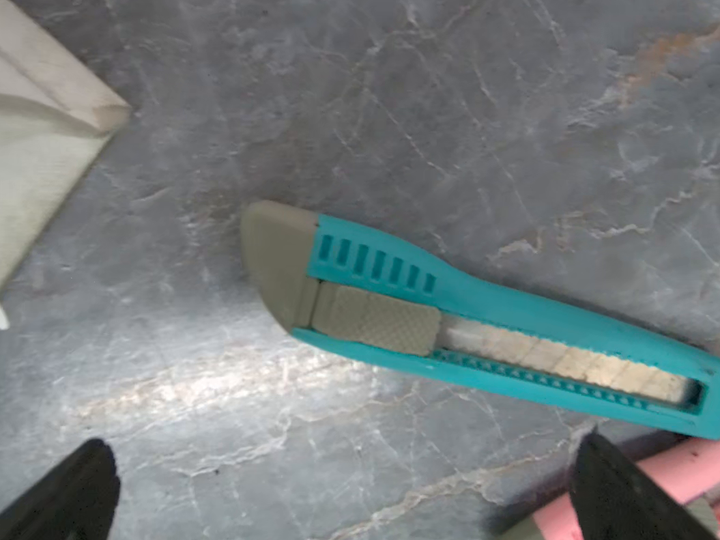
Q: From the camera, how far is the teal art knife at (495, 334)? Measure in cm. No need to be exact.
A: 15 cm
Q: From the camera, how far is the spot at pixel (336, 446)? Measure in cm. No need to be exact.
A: 16 cm
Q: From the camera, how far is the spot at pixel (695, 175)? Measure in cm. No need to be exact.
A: 14 cm
